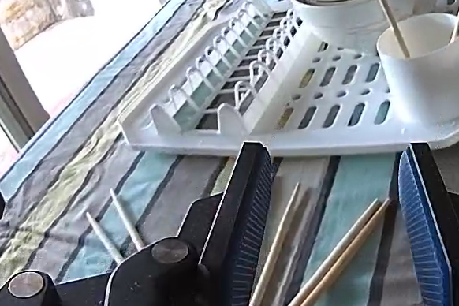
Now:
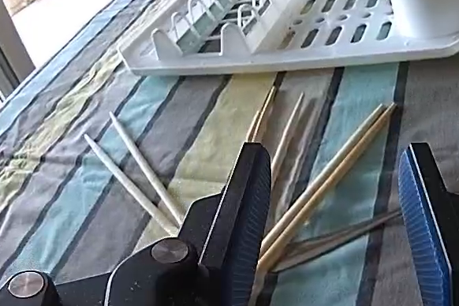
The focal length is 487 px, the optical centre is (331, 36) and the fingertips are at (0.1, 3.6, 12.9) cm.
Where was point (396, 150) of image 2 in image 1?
[389, 253]
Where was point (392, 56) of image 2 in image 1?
[388, 147]
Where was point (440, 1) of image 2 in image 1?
[438, 89]
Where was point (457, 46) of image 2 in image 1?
[456, 137]
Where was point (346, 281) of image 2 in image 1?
out of view
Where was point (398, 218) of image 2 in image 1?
out of view
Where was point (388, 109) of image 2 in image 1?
[383, 205]
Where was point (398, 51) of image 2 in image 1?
[395, 141]
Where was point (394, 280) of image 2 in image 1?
out of view
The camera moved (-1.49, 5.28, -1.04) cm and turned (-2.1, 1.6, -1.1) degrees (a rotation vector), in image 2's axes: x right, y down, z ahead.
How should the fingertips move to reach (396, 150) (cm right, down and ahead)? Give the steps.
In image 1: (389, 253)
Lens distortion: too large to triangulate
Depth by eye: about 29.4 cm
Right of the camera: about 4.1 cm
Down from the camera: about 7.0 cm
Offset = (right, down, depth) - fingertips = (4.1, 7.0, 29.4) - (0.1, 3.6, 12.9) = (4.0, 3.4, 16.5) cm
Between the fingers? no
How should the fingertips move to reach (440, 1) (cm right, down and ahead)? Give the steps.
In image 1: (438, 89)
Lens distortion: small
Without the rotation = (438, 89) rotated by (2.1, -1.6, 1.1) degrees = (423, 73)
Shift in y = 73 - 1 = 72 px
Pixels from centre = 73 - 36 = 37 px
Depth = (focal length * move down - pixels from centre * move ahead) / shift = (487 * 5.28 - 37 * (-1.04)) / 72 = (2571.36 - (-38.48)) / 72 = 2609.84 / 72 = 36.2 cm
Right of the camera: about 8.3 cm
Down from the camera: about -2.6 cm
Offset = (right, down, depth) - fingertips = (8.3, -2.6, 36.2) - (0.1, 3.6, 12.9) = (8.2, -6.2, 23.3) cm
Between the fingers? no
